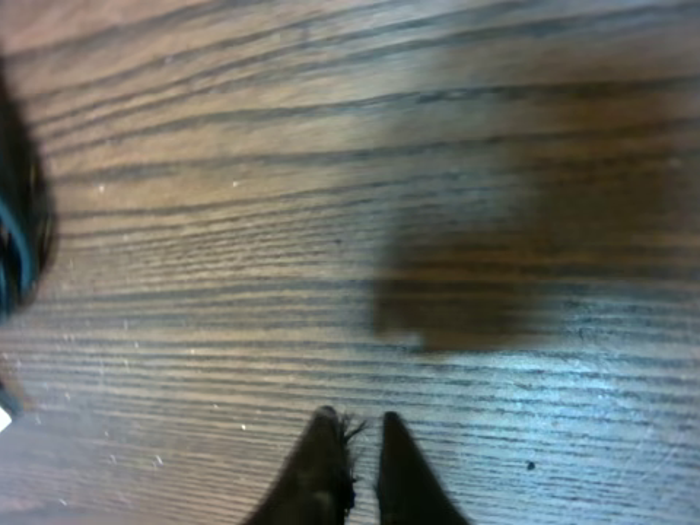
Farther one, pixel <684, 67> or pixel <183, 371>? Answer in JSON.
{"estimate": "pixel <183, 371>"}
What distance is pixel <199, 64> from the camera at in cm? Answer in JSON.
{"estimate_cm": 10.2}
Looking at this photo, what's the depth of pixel <124, 105> in cm? Answer in JSON.
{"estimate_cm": 11.3}
